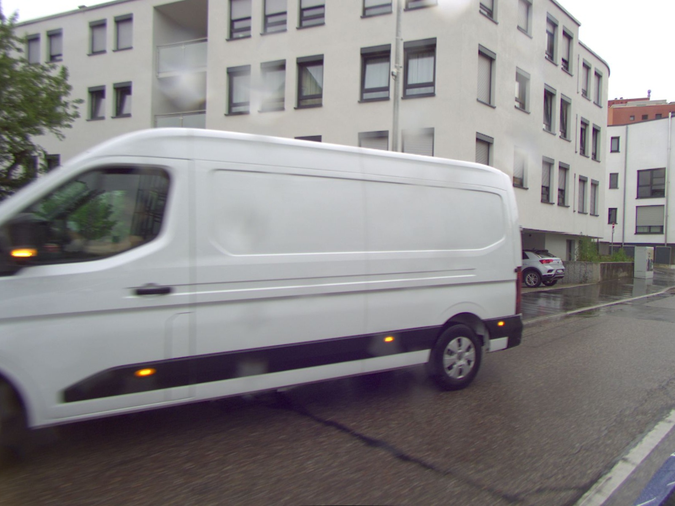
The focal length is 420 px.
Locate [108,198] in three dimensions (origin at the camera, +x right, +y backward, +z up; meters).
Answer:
(-1.64, -3.04, 0.37)

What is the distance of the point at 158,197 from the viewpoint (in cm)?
335

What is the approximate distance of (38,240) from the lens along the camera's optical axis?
107 inches

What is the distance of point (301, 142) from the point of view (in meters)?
3.75

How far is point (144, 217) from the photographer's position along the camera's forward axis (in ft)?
10.3

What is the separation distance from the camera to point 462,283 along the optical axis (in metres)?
4.46

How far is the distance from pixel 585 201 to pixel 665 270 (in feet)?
29.4

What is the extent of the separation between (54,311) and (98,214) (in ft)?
2.27

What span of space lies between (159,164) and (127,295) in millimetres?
973

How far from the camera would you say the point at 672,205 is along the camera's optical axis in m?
31.3

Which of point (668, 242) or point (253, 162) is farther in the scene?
point (668, 242)

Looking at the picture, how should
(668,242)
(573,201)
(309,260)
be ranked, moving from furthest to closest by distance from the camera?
(668,242) → (573,201) → (309,260)

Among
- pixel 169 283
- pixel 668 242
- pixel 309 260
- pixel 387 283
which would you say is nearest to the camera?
pixel 169 283

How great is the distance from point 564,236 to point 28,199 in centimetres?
2207

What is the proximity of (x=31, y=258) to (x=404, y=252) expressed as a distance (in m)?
2.99

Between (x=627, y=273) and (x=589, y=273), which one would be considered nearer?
(x=589, y=273)

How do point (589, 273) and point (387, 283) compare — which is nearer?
point (387, 283)

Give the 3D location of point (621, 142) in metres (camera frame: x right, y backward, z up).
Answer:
(23.57, -34.03, 8.80)

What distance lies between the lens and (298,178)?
147 inches

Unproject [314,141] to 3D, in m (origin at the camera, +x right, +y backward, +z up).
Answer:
(-0.21, -3.84, 0.98)

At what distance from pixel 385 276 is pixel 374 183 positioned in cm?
88

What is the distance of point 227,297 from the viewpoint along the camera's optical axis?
11.0 feet

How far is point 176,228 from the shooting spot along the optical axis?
323cm
